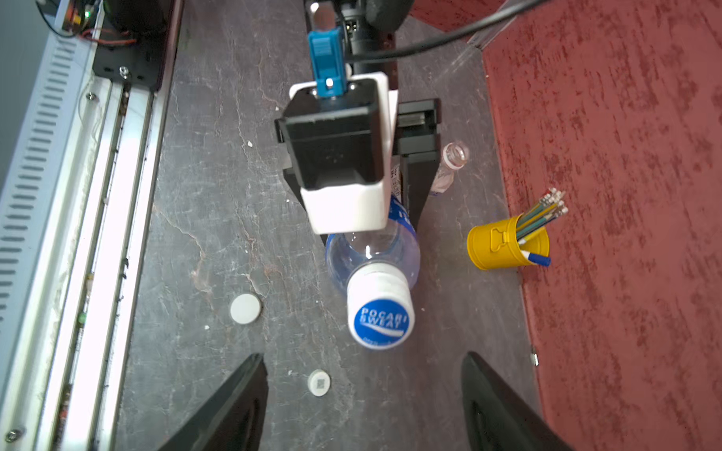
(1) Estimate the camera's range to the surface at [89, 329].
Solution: around 0.302 m
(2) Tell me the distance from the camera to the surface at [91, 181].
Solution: around 0.327 m
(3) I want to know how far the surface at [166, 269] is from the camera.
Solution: around 0.343 m
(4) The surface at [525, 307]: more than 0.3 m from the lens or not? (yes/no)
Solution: yes
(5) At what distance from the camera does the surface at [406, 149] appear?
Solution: around 0.154 m
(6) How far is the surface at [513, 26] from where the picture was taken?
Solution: around 0.705 m
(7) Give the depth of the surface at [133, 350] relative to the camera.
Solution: around 0.314 m
